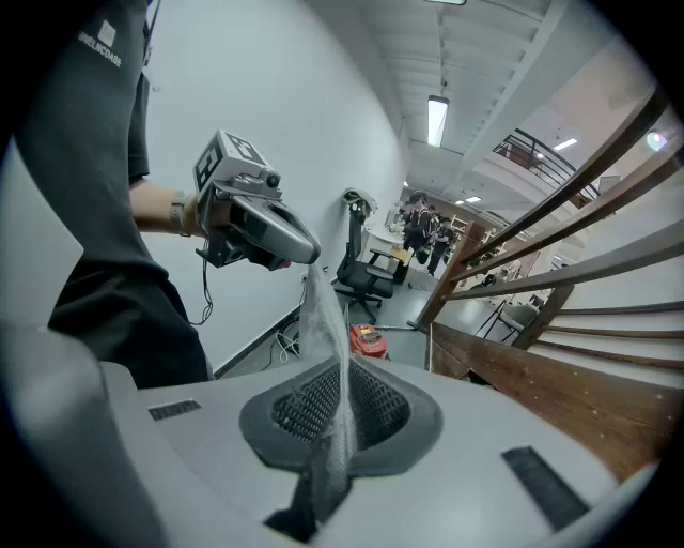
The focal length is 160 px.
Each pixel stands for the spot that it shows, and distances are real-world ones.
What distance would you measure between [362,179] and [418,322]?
5.985ft

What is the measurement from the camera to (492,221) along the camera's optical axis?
14.282 feet

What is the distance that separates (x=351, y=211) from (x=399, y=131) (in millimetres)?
1990

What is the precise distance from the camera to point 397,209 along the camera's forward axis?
356.6 centimetres

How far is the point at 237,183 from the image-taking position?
14.6cm

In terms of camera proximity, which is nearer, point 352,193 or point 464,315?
point 352,193

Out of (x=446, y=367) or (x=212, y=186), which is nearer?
(x=212, y=186)

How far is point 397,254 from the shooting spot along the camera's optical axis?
2.196 m

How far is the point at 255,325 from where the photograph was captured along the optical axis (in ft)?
3.506

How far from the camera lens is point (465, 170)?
262.8cm

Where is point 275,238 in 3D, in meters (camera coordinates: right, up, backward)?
(-0.069, 0.035, -0.147)

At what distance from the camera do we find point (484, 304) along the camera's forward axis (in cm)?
315.5

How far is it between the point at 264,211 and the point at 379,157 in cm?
226.4

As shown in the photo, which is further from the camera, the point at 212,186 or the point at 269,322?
the point at 269,322

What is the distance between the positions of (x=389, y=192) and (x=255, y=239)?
322.8cm

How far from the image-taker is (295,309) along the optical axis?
151.6 centimetres

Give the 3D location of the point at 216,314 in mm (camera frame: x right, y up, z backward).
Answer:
(-702, -214, -725)
